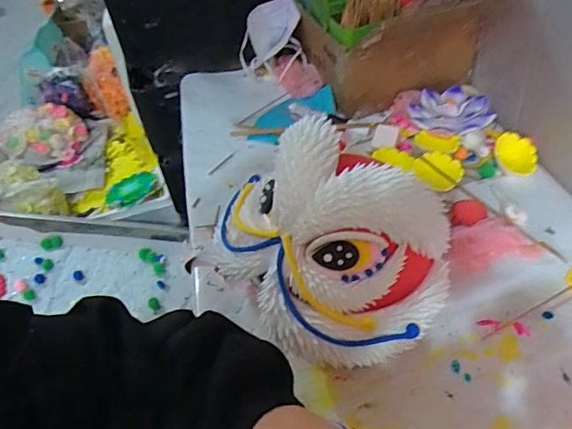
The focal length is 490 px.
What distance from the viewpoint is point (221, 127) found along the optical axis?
71.8 centimetres

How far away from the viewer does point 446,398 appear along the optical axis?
393 millimetres

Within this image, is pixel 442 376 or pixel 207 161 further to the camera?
pixel 207 161

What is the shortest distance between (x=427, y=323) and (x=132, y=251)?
2.215 ft

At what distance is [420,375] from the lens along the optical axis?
410 mm

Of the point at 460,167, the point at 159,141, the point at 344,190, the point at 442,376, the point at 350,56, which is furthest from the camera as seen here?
the point at 159,141

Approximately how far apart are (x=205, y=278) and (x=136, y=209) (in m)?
0.670

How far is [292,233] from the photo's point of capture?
15.64 inches

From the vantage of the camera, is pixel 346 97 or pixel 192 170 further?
pixel 346 97

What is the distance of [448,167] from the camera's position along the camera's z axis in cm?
57.0

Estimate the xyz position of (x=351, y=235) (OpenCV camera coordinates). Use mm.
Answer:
(50, 16, 370)

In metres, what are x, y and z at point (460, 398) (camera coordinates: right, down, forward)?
(0.143, 0.150, 0.391)

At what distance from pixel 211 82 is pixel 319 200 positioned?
0.500 meters

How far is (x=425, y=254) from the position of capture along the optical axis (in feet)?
1.314

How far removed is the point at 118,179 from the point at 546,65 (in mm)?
1001

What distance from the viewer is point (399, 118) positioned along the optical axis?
675mm

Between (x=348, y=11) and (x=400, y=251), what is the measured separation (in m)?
0.370

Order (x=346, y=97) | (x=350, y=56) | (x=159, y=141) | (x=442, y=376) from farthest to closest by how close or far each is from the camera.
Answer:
1. (x=159, y=141)
2. (x=346, y=97)
3. (x=350, y=56)
4. (x=442, y=376)

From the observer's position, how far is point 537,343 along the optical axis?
1.381 ft

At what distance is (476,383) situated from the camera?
398 millimetres

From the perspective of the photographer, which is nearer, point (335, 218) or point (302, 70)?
point (335, 218)

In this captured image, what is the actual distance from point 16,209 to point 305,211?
0.911 meters

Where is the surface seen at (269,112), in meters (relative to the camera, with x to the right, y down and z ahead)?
(-0.024, -0.148, 0.713)
